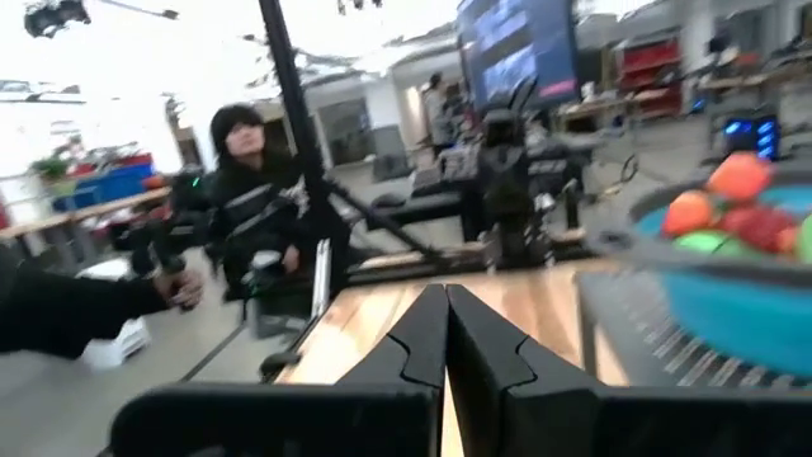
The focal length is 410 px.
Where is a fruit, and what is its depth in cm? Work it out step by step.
Position in the image: (732, 179)
Edge pixels: (722, 196), (761, 158)
Size in pixels = √((761 − 722)² + (196 − 158)²) = 54 px
Real size ≈ 3.4 cm
Depth = focal length × real size / size in pixels = 410 × 3.4 / 54 = 25.8 cm
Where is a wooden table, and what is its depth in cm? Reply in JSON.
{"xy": [362, 317], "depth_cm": 71.4}
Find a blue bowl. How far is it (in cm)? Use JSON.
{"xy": [761, 298], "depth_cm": 19.2}
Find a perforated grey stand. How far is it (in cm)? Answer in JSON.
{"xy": [635, 333], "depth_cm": 28.7}
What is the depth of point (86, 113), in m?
4.095
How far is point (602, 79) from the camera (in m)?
5.427
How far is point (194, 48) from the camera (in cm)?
441.2
